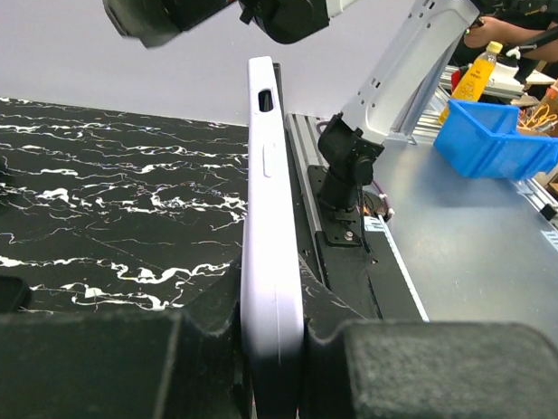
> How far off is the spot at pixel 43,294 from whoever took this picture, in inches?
15.4 inches
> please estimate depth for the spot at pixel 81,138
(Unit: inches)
24.2 inches
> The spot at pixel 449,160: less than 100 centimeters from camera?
Yes
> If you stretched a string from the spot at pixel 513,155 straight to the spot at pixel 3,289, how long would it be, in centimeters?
90.4 centimeters
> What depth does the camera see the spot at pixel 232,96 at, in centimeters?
78.0 centimeters
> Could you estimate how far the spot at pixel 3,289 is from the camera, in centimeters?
38.2 centimeters
